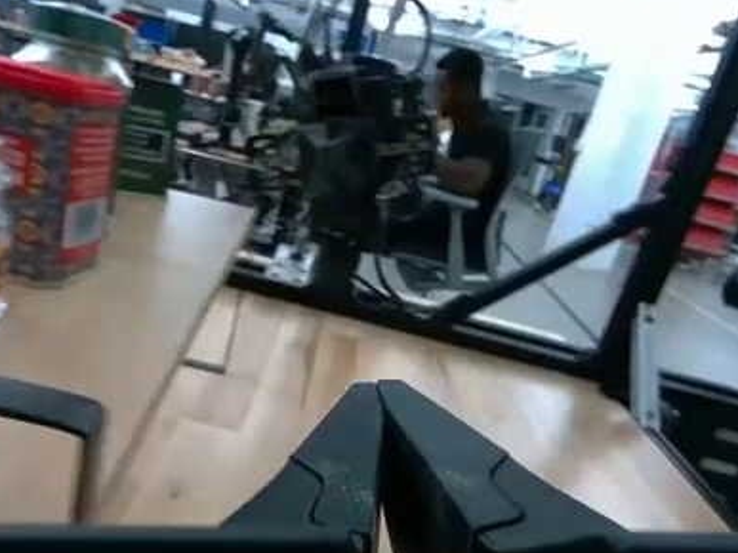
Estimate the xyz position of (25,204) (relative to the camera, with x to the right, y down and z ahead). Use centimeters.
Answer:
(-13.2, -2.8, 22.8)

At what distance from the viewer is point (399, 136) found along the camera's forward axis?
0.60 m

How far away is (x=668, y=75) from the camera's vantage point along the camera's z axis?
442.4cm

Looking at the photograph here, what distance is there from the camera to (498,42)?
449.7 cm

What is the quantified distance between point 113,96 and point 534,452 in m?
0.46

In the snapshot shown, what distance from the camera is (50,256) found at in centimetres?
23.5

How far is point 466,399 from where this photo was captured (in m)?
0.62

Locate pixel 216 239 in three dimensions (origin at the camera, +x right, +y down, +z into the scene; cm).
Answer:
(-9.4, -2.3, 37.4)

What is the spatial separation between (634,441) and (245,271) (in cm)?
47.8

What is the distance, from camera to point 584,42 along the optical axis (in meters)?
4.46

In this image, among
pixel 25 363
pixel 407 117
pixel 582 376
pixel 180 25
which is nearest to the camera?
pixel 25 363

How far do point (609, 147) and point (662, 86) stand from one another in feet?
1.66

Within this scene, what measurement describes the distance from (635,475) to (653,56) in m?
4.54

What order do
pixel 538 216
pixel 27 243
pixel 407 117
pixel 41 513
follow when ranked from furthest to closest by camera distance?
1. pixel 538 216
2. pixel 407 117
3. pixel 27 243
4. pixel 41 513

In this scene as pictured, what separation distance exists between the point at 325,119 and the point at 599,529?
1.872ft

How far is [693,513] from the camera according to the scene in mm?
524

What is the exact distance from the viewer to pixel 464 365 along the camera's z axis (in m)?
0.72

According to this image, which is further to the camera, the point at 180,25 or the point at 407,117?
the point at 180,25

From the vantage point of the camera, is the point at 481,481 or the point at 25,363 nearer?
the point at 481,481

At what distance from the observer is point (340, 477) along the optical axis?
0.07 metres

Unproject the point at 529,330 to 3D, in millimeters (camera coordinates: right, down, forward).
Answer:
(219, 76, 871)

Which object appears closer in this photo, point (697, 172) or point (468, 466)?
point (468, 466)

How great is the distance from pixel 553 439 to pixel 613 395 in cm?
20.4
